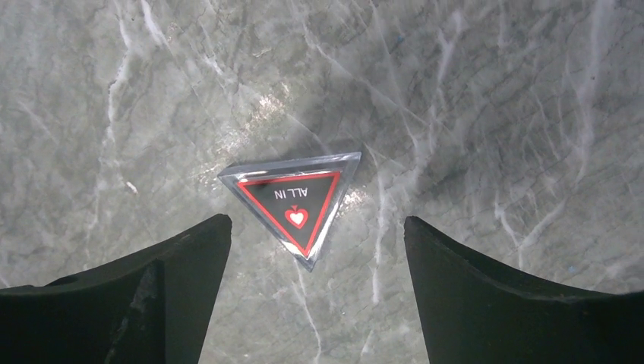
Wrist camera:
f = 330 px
Along the gripper's forward direction, how far do the fingertips have left to the red-and-black triangular marker?
1.8 centimetres
gripper has to go right for the red-and-black triangular marker?
No
